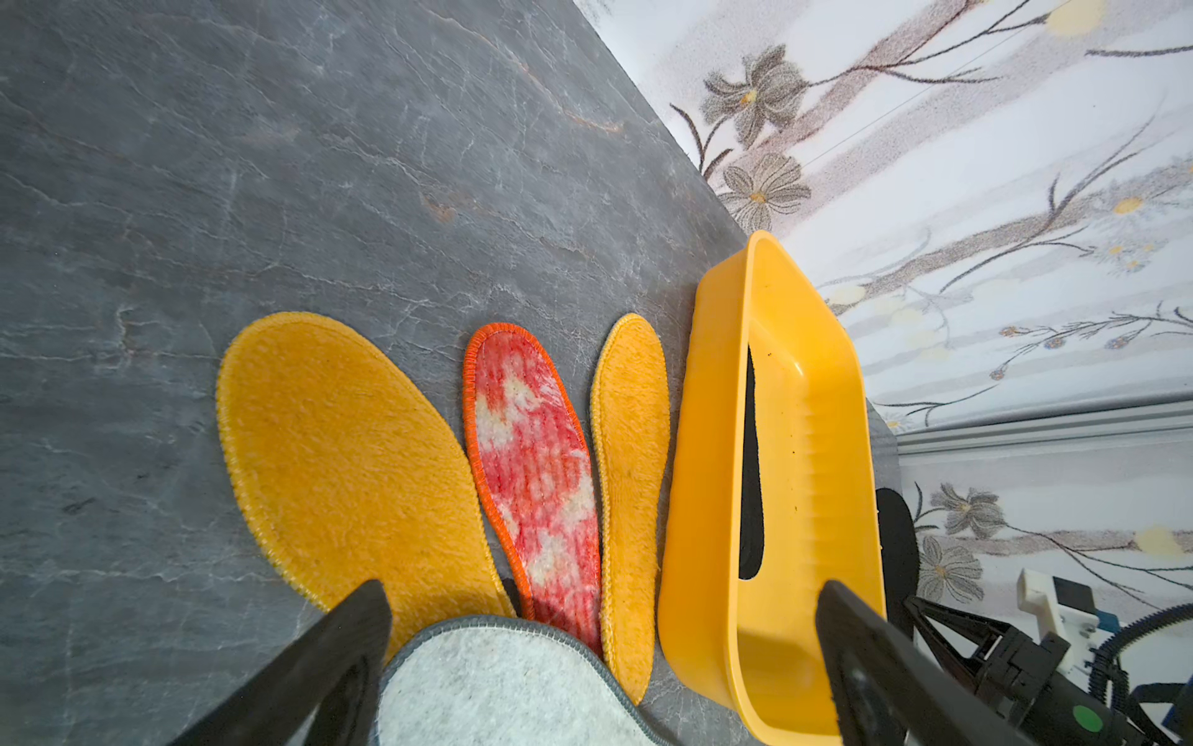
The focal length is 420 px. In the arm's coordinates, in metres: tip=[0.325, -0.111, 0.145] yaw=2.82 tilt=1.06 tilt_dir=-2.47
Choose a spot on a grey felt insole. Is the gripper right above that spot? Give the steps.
Grey felt insole: at (504, 685)
Spot straight below the gripper: (408, 569)
Error right in the picture ~ 0.044 m
Error up in the picture ~ -0.046 m
Picture right, in the arm's axes = (cos(yaw), sin(yaw)) = (cos(2.82), sin(2.82)) = (-0.949, 0.316)
Picture up, in the arm's axes = (-sin(yaw), cos(yaw)) = (-0.316, -0.949)
Move = error right * picture right + error up * picture up = 0.044 * (-0.949, 0.316) + (-0.046) * (-0.316, -0.949) = (-0.027, 0.058) m
New position = tip + move = (0.325, -0.111) + (-0.027, 0.058) = (0.298, -0.053) m
Length of the move = sqrt((-0.027)**2 + 0.058**2) = 0.064 m
Lined up (within 0.02 m)? 0.064 >= 0.02, so no
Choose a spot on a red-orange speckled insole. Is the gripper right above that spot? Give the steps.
Red-orange speckled insole: at (535, 465)
Spot straight below the gripper: (408, 569)
Error right in the picture ~ 0.063 m
Error up in the picture ~ 0.046 m
Picture right, in the arm's axes = (cos(yaw), sin(yaw)) = (cos(2.82), sin(2.82)) = (-0.949, 0.316)
Picture up, in the arm's axes = (-sin(yaw), cos(yaw)) = (-0.316, -0.949)
Move = error right * picture right + error up * picture up = 0.063 * (-0.949, 0.316) + 0.046 * (-0.316, -0.949) = (-0.074, -0.024) m
New position = tip + move = (0.325, -0.111) + (-0.074, -0.024) = (0.251, -0.135) m
Length of the move = sqrt((-0.074)**2 + (-0.024)**2) = 0.078 m
Lined up (within 0.02 m)? 0.078 >= 0.02, so no
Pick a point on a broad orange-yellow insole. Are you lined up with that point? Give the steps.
Broad orange-yellow insole: at (348, 451)
Spot straight below the gripper: (408, 569)
Error right in the picture ~ -0.030 m
Error up in the picture ~ 0.044 m
Picture right, in the arm's axes = (cos(yaw), sin(yaw)) = (cos(2.82), sin(2.82)) = (-0.949, 0.316)
Picture up, in the arm's axes = (-sin(yaw), cos(yaw)) = (-0.316, -0.949)
Move = error right * picture right + error up * picture up = -0.030 * (-0.949, 0.316) + 0.044 * (-0.316, -0.949) = (0.015, -0.051) m
New position = tip + move = (0.325, -0.111) + (0.015, -0.051) = (0.340, -0.162) m
Length of the move = sqrt(0.015**2 + (-0.051)**2) = 0.053 m
Lined up (within 0.02 m)? 0.053 >= 0.02, so no
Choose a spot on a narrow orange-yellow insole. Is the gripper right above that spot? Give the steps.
Narrow orange-yellow insole: at (632, 451)
Spot straight below the gripper: (408, 569)
Error right in the picture ~ 0.138 m
Error up in the picture ~ 0.062 m
Picture right, in the arm's axes = (cos(yaw), sin(yaw)) = (cos(2.82), sin(2.82)) = (-0.949, 0.316)
Picture up, in the arm's axes = (-sin(yaw), cos(yaw)) = (-0.316, -0.949)
Move = error right * picture right + error up * picture up = 0.138 * (-0.949, 0.316) + 0.062 * (-0.316, -0.949) = (-0.151, -0.015) m
New position = tip + move = (0.325, -0.111) + (-0.151, -0.015) = (0.174, -0.126) m
Length of the move = sqrt((-0.151)**2 + (-0.015)**2) = 0.152 m
Lined up (within 0.02 m)? 0.152 >= 0.02, so no
